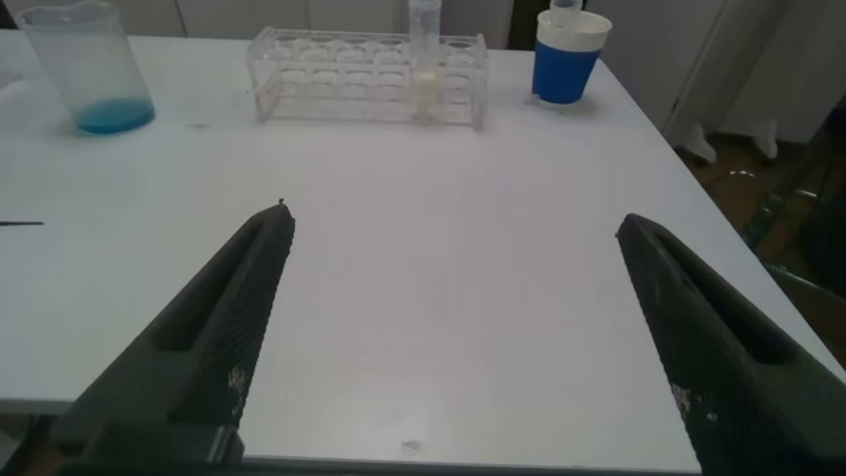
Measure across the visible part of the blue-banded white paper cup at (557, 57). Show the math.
Real size ~ 6.3 cm
Opposite edges: (536, 56), (595, 61)
Size in the image = sqrt((595 - 536)**2 + (61 - 56)**2) = 59 px
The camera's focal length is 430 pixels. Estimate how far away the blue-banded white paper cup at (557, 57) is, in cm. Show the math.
Depth = focal length * real size / size in the image = 430 * 6.3 / 59 = 45.9 cm
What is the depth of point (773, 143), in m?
1.67
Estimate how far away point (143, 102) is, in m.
0.44
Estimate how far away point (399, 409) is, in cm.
23.1
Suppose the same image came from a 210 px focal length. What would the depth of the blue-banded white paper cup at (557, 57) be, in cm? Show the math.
Depth = focal length * real size / size in the image = 210 * 6.3 / 59 = 22.4 cm
